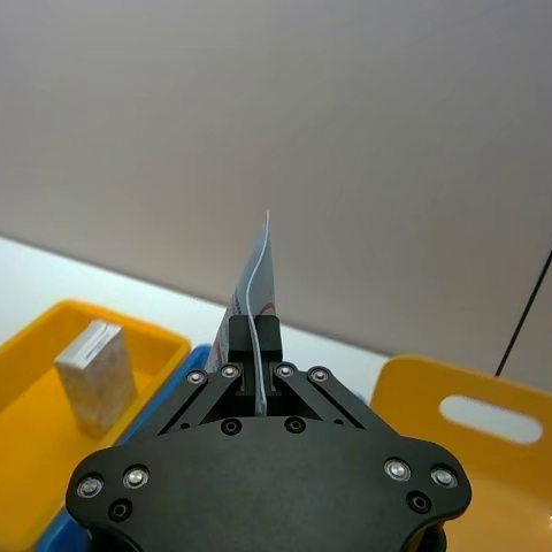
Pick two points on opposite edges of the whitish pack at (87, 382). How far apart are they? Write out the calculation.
Real size ~ 6.5 cm
Edge pixels: (65, 392), (130, 366)
Size in the image = sqrt((130 - 65)**2 + (392 - 366)**2) = 70 px
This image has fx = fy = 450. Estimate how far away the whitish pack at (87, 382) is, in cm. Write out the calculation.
Depth = focal length * real size / size in the image = 450 * 6.5 / 70 = 41.8 cm
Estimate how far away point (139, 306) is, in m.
0.625
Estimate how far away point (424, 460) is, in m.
0.111
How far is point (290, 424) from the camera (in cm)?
12.1
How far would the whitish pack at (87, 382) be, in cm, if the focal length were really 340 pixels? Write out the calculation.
Depth = focal length * real size / size in the image = 340 * 6.5 / 70 = 31.6 cm
